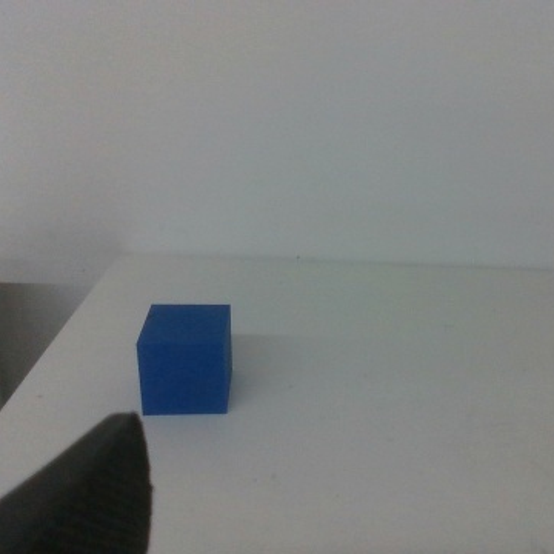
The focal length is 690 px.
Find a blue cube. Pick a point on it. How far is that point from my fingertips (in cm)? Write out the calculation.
Where the fingertips would meet: pixel (372, 447), depth ≈ 11.9 cm
Blue cube: pixel (183, 340), depth ≈ 41.8 cm
Ahead = object depth − fingertip depth = 41.8 − 11.9 = 29.9 cm
Right of the fingertips ≈ -10.4 cm
Down from the fingertips ≈ 0.8 cm
Straight-line distance = √(ahead² + right² + down²) = √(29.9² + (-10.4)² + 0.8²) = 31.7 cm
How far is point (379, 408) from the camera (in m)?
0.454
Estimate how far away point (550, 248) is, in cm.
64.6
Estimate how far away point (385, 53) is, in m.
0.577
